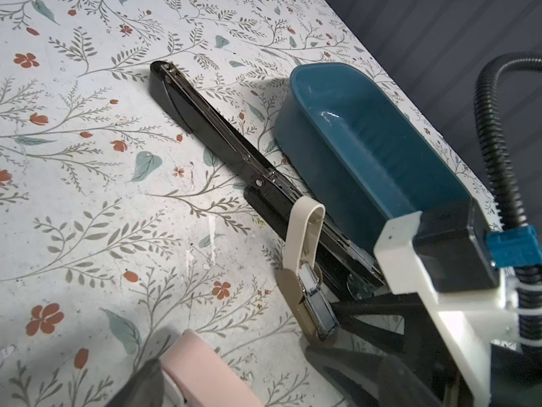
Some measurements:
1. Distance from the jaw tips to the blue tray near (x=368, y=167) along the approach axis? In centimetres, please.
30.4
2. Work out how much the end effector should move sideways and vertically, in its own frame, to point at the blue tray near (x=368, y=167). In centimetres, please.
right by 13.5, then down by 3.9
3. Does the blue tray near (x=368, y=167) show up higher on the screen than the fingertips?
yes
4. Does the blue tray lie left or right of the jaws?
right
